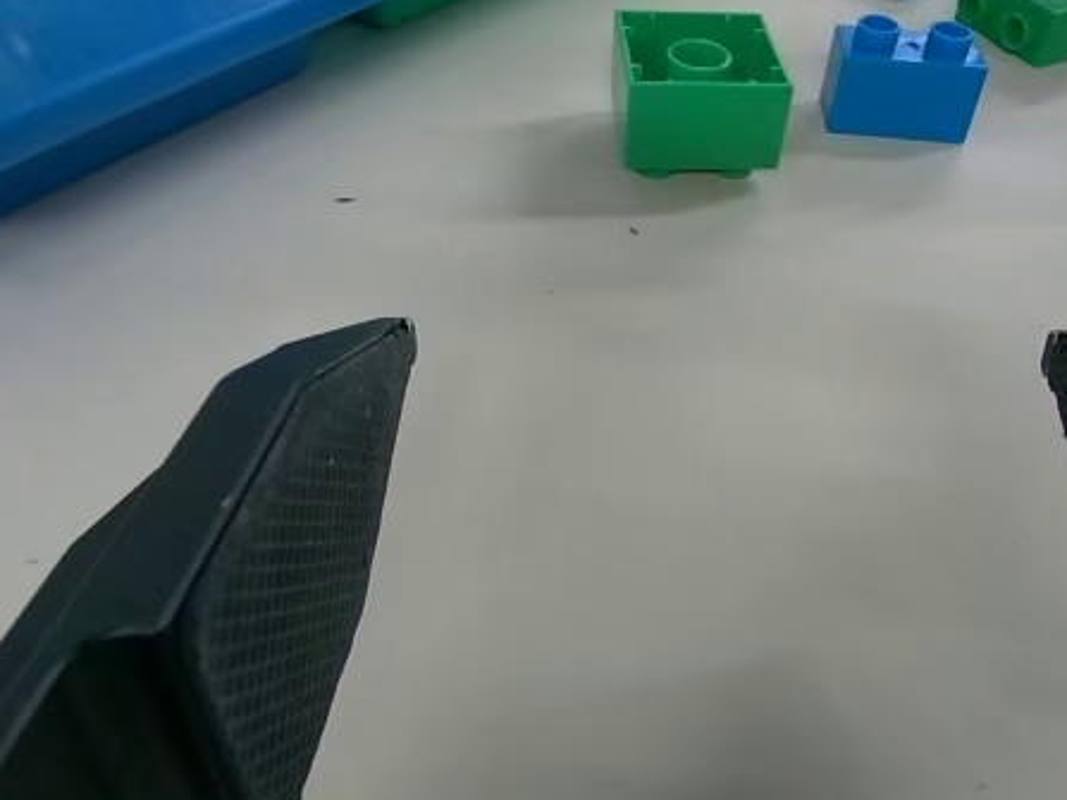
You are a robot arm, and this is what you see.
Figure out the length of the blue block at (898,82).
3.3 cm
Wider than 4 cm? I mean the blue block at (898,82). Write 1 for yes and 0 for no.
0
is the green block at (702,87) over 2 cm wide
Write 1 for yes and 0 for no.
1
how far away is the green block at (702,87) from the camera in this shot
17.3 cm
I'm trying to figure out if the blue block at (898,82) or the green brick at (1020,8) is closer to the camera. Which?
the blue block
